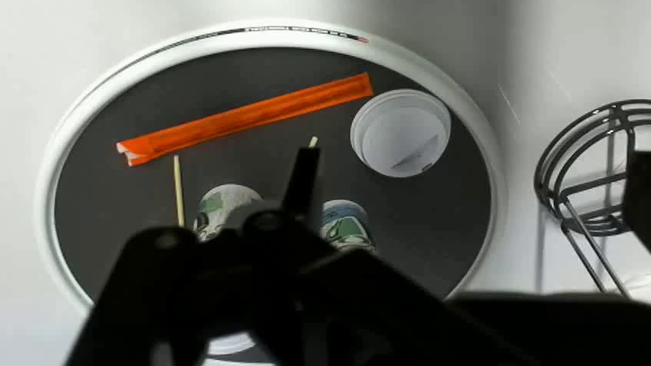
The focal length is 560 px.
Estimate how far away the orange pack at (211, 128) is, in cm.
49.0
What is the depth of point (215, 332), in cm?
11.6
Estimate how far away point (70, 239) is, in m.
0.539
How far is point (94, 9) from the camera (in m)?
0.439
